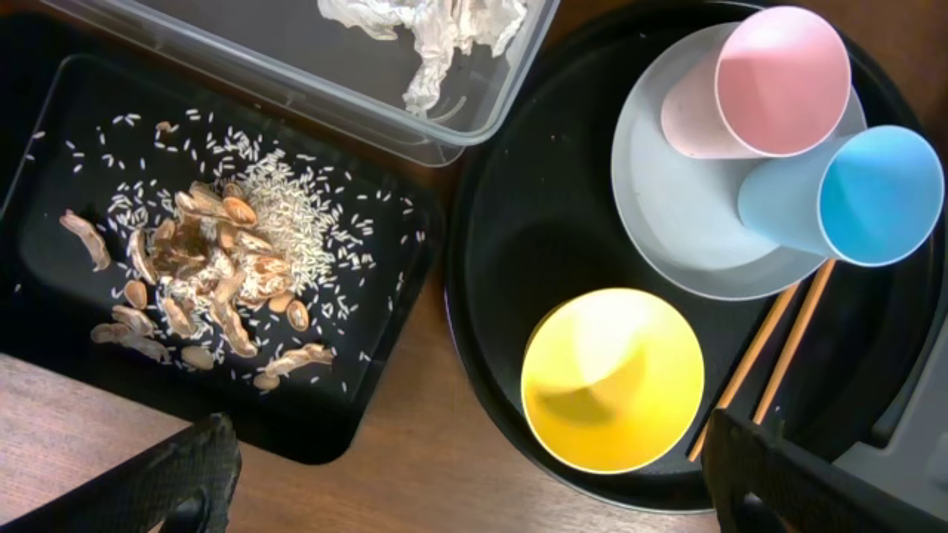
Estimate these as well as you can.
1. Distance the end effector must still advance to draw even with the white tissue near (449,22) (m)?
0.257m.
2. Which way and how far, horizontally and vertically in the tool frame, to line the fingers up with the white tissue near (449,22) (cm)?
Left 1.6cm and up 7.8cm.
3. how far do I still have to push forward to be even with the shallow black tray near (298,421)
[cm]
17.6cm.
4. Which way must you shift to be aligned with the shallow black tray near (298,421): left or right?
Left.
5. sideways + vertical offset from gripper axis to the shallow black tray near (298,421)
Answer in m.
Left 0.121m and down 0.165m.
